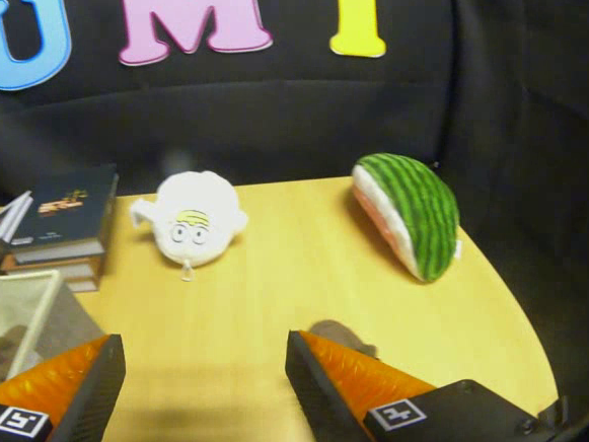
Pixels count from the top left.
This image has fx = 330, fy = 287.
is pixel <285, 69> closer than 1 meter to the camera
Yep
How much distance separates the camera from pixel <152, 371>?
0.353 meters
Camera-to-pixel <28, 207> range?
0.459 meters
